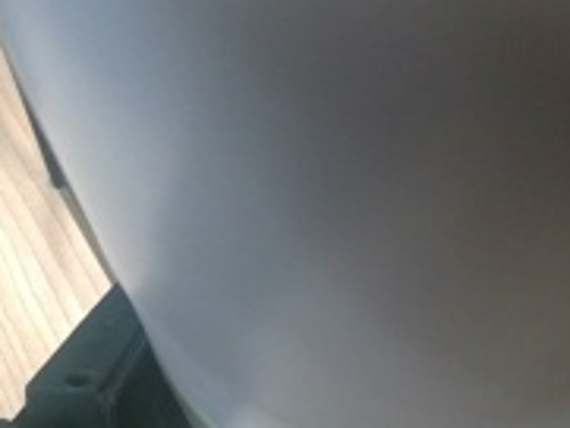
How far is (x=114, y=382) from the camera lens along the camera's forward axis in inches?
2.97

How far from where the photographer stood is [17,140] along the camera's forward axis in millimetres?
449

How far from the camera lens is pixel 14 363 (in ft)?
1.16

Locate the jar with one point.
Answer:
(429, 199)

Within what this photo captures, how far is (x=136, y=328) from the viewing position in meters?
0.09

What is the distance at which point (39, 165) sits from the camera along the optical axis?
436 millimetres

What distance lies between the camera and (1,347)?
358mm
